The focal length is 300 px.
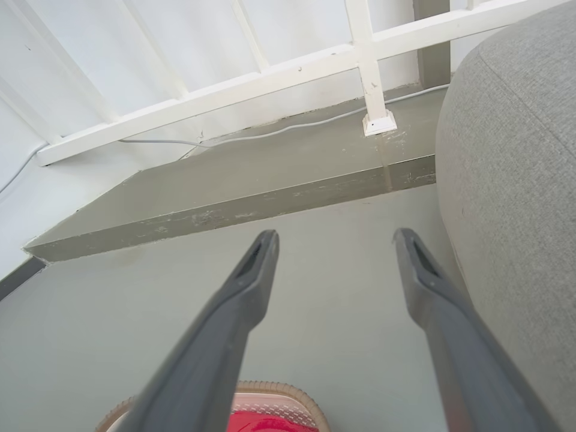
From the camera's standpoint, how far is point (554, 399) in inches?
5.43

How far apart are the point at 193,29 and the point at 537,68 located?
0.822m

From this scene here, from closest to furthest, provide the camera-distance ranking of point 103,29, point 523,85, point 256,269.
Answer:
point 256,269
point 523,85
point 103,29

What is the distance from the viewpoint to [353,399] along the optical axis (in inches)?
14.68

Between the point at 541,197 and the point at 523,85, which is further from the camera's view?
the point at 523,85

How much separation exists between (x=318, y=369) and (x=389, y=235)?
25.3cm

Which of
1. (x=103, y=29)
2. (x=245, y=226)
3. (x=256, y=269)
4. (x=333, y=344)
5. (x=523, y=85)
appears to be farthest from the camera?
(x=103, y=29)

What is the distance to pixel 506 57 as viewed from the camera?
21.2 centimetres

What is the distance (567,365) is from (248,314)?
0.165 meters

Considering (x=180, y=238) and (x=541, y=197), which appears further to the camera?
(x=180, y=238)

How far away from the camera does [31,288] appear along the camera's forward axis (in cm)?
87.6

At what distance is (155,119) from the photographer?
27.20 inches

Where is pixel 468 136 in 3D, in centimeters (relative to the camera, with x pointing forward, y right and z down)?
(23.6, 15.5, -6.9)

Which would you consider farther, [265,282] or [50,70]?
[50,70]

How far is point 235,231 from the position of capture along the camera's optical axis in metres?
0.699

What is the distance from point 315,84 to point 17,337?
3.202 ft

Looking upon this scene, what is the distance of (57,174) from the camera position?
2.794 ft

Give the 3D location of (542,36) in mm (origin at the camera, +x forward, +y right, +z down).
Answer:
(196, 194, -139)

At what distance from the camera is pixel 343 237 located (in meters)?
0.561

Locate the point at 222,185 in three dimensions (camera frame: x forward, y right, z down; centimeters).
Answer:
(72.1, -15.4, -7.1)

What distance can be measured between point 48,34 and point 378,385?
2.796 ft

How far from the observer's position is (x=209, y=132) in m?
0.957

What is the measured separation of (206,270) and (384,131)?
0.488 meters
